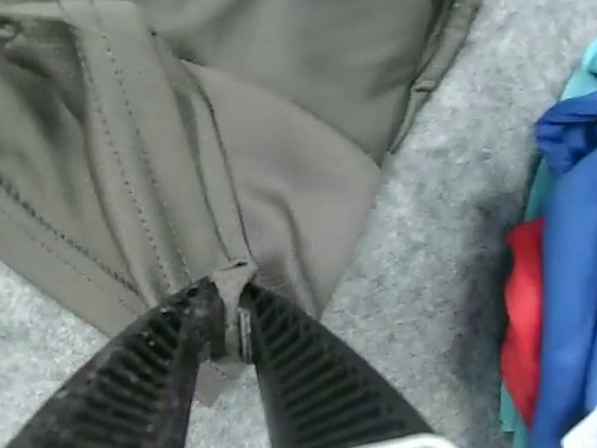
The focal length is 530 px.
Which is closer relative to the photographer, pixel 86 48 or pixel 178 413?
pixel 178 413

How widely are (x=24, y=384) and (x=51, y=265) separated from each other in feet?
0.128

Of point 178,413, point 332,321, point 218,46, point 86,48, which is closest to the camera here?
point 178,413

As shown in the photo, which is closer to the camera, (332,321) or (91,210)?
(91,210)

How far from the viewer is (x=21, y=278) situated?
0.159 metres

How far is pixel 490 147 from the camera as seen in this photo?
0.661 ft

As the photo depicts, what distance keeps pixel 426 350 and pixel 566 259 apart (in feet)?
0.227

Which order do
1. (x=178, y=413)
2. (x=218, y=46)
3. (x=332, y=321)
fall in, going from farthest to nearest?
1. (x=332, y=321)
2. (x=218, y=46)
3. (x=178, y=413)

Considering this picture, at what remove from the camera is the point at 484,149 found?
20.1 cm

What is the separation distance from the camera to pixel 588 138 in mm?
153

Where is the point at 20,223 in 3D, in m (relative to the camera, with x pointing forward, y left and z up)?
(0.156, 0.084, 0.000)

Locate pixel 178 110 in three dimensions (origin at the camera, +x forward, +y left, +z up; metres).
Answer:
(0.161, 0.037, 0.035)

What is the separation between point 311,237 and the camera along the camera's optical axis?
0.176 m

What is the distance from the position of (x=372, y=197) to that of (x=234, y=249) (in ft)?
0.160

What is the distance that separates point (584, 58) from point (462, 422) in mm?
145

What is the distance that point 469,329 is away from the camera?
8.28 inches

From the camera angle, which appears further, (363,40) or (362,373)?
(363,40)

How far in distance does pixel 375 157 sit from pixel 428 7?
0.174 feet

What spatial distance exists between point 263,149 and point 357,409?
100 mm

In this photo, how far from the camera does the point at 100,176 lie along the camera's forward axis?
15.4 centimetres

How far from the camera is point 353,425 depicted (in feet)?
0.289

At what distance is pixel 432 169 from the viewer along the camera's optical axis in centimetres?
19.6

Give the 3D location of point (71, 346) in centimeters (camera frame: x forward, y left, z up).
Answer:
(16.6, 7.2, -3.9)
